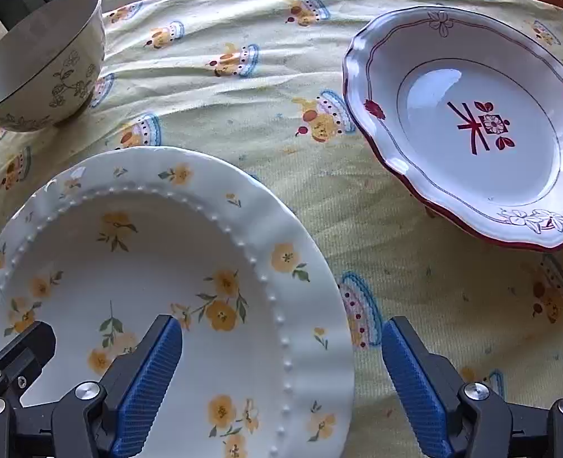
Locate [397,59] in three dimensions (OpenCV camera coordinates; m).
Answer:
(0.071, -0.104, 0.185)

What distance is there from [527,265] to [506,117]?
95 millimetres

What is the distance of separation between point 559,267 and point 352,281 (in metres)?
0.124

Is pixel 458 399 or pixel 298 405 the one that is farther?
pixel 298 405

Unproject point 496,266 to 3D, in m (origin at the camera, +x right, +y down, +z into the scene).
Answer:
(0.111, 0.019, 0.152)

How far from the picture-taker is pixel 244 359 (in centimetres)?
13.7

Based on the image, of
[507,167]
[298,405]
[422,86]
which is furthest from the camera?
[422,86]

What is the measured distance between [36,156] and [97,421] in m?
0.228

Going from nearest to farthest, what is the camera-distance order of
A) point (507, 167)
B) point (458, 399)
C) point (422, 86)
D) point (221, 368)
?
point (458, 399) < point (221, 368) < point (507, 167) < point (422, 86)

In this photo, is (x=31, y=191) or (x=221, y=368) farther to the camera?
(x=31, y=191)

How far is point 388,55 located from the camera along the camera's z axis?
181 millimetres

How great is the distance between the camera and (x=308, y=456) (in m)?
0.104

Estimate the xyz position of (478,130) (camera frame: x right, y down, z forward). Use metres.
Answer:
(0.117, -0.059, 0.175)

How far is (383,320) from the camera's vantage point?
0.150m

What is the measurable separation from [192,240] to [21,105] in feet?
0.465

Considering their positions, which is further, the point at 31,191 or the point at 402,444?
the point at 31,191

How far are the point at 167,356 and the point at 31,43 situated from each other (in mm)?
273

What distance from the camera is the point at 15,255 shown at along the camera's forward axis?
0.146 m

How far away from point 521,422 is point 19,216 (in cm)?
23.4

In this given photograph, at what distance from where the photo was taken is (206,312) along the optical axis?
14.9 centimetres

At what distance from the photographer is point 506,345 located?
137mm

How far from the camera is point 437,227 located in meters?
0.163

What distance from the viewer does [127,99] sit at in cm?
21.8
